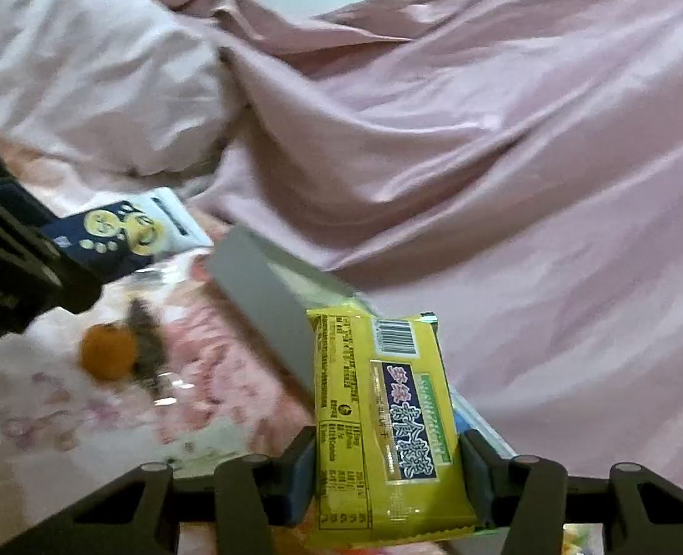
The 3D distance between point column 427, row 344 and point column 531, row 406 comes to 16.5in.
Point column 422, row 478 is at a depth of 4.6in.
Between point column 531, row 406 and point column 55, row 342, the one closer to the camera is point column 55, row 342.
Between point column 49, row 361 and point column 277, row 128, the one lying at greater depth is point column 277, row 128.
The camera depth at point column 427, row 344 is 6.0in.
The image puts point column 86, row 143 at a depth of 14.5in.
